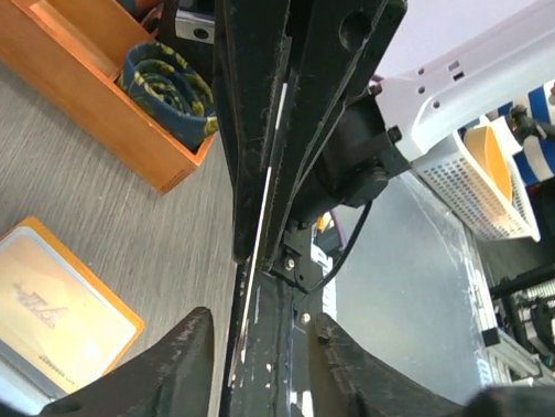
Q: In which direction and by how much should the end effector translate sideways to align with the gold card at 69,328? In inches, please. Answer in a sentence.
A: The lateral shift required before the jaws line up with the gold card at 69,328 is 4 in to the left.
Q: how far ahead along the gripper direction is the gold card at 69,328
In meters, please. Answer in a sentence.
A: The along-axis distance from the fingertips to the gold card at 69,328 works out to 0.07 m.
